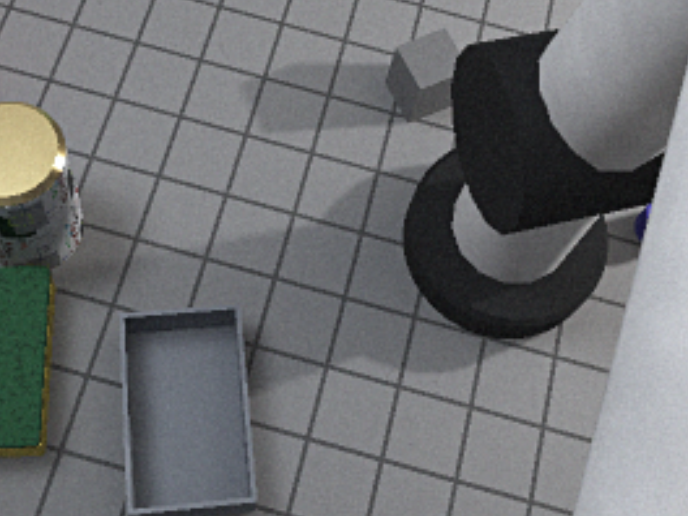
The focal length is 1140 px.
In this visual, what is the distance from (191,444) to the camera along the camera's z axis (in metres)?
0.71

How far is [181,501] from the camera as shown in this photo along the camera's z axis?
70.1 centimetres

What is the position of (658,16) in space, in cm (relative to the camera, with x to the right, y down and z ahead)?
(12.1, -9.3, 43.5)

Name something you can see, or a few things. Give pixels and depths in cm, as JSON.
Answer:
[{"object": "tray", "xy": [186, 415], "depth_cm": 71.9}, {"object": "can", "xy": [16, 183], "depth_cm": 63.1}, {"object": "block", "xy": [423, 74], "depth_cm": 76.7}]

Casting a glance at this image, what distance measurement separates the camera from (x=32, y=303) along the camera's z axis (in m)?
0.70

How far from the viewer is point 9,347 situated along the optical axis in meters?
0.69

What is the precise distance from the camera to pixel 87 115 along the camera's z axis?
78.4cm

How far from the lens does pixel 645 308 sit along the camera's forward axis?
1.129 ft

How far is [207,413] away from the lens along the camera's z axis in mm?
721

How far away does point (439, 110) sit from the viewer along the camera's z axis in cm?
81.6
